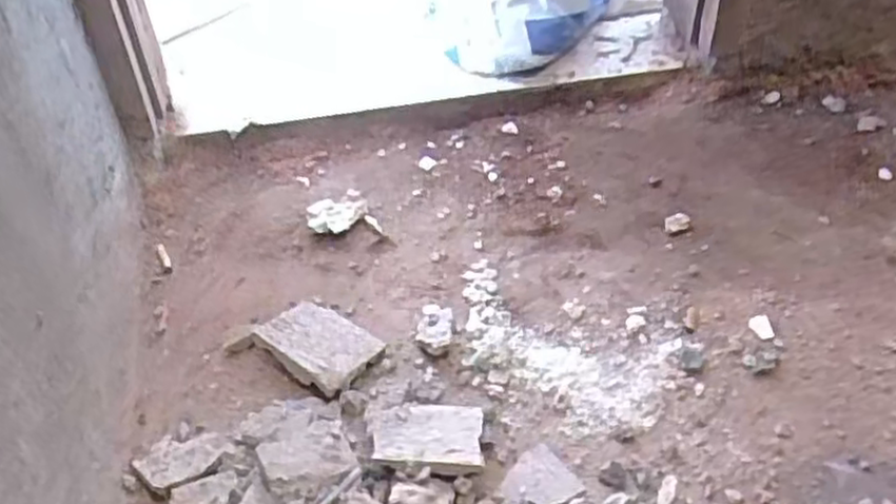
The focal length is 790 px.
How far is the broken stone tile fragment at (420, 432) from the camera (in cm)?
66.6
